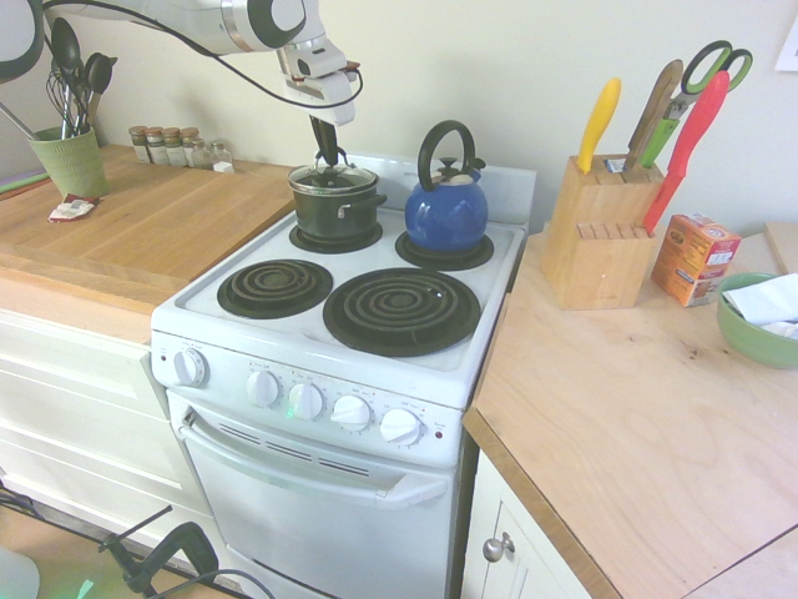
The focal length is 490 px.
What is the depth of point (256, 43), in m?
0.683
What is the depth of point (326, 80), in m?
0.752
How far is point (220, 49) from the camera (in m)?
0.720
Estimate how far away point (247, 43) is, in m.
0.688
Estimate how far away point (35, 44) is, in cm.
38.5
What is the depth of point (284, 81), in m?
0.877
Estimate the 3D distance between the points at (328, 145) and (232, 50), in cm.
21.9
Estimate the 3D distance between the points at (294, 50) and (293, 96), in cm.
12.4
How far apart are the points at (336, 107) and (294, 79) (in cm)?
10.3
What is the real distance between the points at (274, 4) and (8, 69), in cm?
38.0
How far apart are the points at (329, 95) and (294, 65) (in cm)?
7.7
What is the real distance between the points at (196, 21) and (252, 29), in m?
0.096
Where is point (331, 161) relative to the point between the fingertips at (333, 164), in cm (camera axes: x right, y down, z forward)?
-0.3, -0.1, -1.5
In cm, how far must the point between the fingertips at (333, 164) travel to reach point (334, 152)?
2.6
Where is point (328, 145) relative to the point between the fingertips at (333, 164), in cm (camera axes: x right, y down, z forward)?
-0.4, -2.3, -3.8
